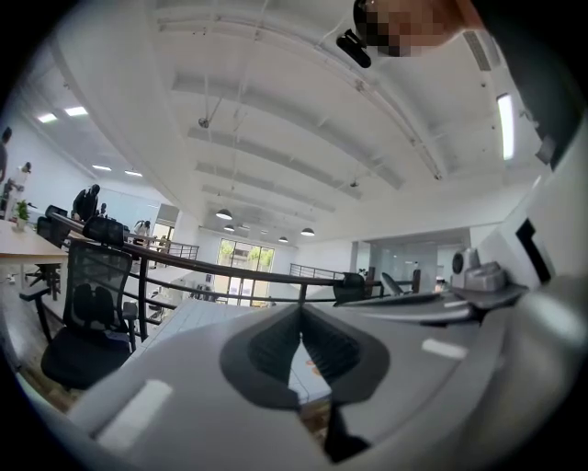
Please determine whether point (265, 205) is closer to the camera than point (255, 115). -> no
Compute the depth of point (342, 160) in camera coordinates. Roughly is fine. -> Roughly 3.2 metres.
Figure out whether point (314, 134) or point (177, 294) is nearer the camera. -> I'd say point (314, 134).
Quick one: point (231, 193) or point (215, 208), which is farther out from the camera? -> Point (215, 208) is more distant.
